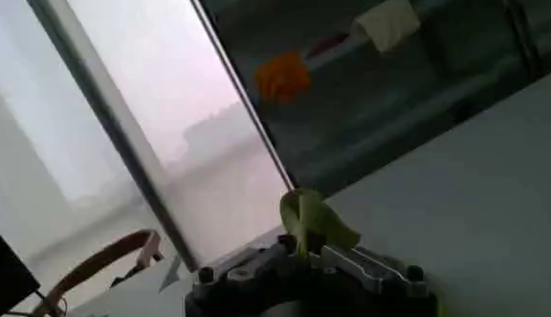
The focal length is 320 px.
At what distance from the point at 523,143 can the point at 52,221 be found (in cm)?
208.6

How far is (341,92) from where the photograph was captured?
1.536m

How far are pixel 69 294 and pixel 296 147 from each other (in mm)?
1417

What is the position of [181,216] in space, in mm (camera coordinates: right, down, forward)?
(-528, 328, 1776)

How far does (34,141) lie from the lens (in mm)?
1689

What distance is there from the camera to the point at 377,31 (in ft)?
3.744

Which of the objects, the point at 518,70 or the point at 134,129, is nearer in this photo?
the point at 518,70

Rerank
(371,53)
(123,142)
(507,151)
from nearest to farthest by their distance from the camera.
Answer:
(507,151) < (371,53) < (123,142)

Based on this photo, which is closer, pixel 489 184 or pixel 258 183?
pixel 489 184

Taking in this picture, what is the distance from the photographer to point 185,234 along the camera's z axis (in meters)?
1.788

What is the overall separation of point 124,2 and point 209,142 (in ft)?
2.710

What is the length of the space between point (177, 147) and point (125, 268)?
2.386 ft

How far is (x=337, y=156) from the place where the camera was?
3.888ft

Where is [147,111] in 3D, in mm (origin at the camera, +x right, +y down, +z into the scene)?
(-682, -250, 1698)

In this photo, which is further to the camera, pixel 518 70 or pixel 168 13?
pixel 168 13

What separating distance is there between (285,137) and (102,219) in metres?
1.123

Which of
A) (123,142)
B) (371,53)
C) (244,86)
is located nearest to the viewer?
(244,86)

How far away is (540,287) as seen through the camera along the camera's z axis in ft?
0.766

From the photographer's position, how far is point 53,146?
169.8 centimetres

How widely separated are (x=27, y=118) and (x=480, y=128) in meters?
2.017

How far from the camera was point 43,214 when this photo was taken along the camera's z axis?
1.737 meters

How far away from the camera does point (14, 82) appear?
1.645m

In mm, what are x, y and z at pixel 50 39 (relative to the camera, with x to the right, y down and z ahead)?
(-1152, -606, 1629)
